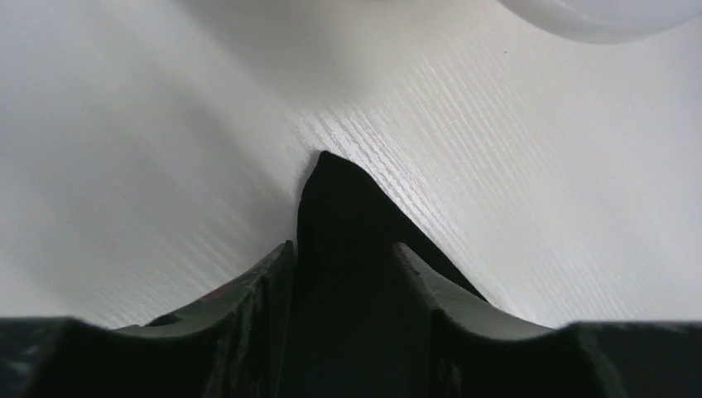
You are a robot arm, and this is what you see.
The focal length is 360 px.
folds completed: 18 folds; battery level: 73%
Query: Pick the nearer of the black cloth at (331, 199) and point (680, 225).
Result: That's the black cloth at (331, 199).
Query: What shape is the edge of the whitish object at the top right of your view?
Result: Curved and rounded
Query: Looking at this photo, is point (321, 172) farther from the camera than point (549, 292)?
Result: Nope
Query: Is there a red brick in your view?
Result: No, I don't see a red brick.
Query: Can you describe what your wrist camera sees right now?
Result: I see a pale surface with a dark, cloth-like piece lying on it, coming to a point near the middle of the view. My two dark gripper fingers reach in from the bottom, and part of a whitish, rounded object shows at the top right.
Query: is point (29, 86) further away than 5 centimetres from cam
Result: Yep
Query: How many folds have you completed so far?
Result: 18 folds
